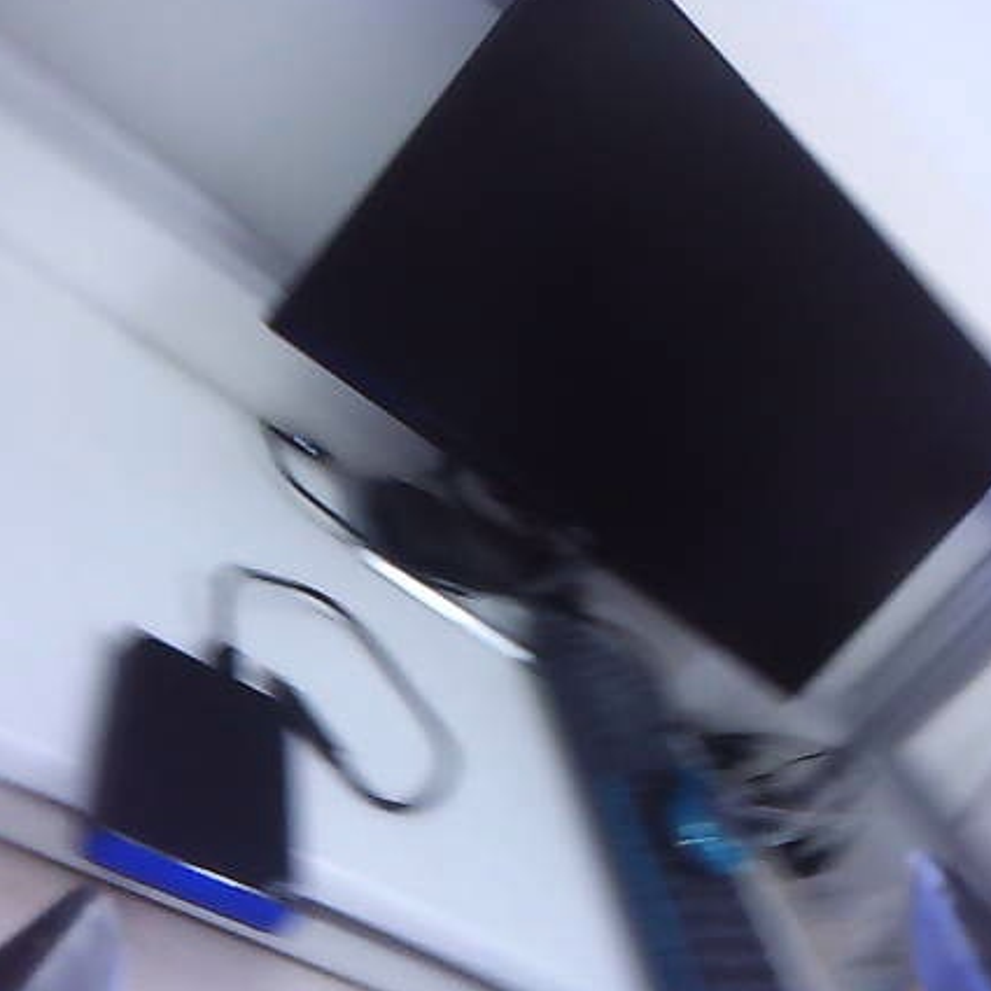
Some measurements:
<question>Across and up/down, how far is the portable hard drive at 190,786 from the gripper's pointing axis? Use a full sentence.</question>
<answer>It's 5.6 in left and 7.8 in down in the gripper's frame.</answer>
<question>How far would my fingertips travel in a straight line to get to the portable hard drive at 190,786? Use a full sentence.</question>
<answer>Distance from the claw tips to the portable hard drive at 190,786 is estimated at 12.6 in.</answer>
